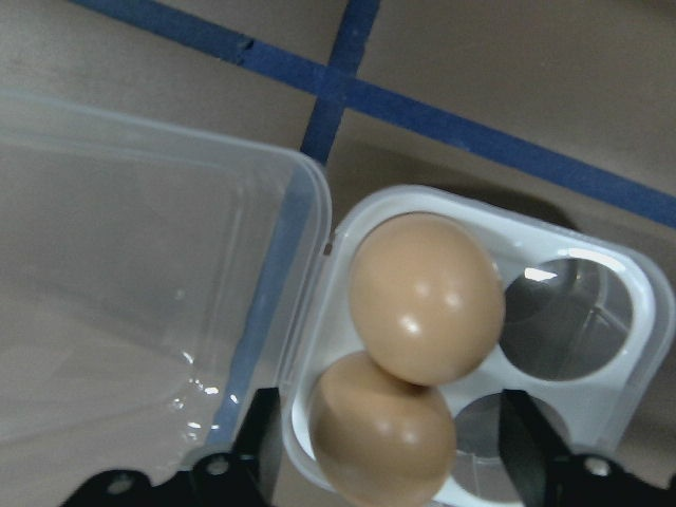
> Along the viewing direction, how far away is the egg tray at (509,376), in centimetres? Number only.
15.3
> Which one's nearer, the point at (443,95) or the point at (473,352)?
point at (473,352)
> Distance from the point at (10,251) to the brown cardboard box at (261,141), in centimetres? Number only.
no brown cardboard box in view
